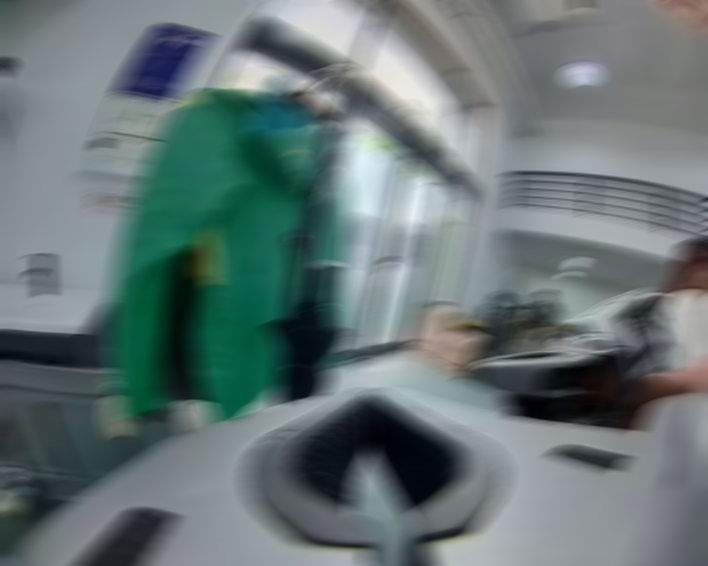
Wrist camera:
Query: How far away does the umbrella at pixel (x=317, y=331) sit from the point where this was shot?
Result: Approx. 0.33 m
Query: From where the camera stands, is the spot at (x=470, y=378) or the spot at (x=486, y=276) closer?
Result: The spot at (x=470, y=378)
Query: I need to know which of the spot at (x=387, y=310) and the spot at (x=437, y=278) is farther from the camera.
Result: The spot at (x=437, y=278)
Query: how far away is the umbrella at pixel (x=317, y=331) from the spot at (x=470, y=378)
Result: Approx. 2.66 m
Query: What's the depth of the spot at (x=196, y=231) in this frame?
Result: Approx. 0.26 m
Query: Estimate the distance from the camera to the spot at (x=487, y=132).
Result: Approx. 2.94 m
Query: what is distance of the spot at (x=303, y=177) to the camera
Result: Approx. 0.39 m
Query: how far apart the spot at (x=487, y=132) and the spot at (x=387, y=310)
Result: Approx. 3.71 m
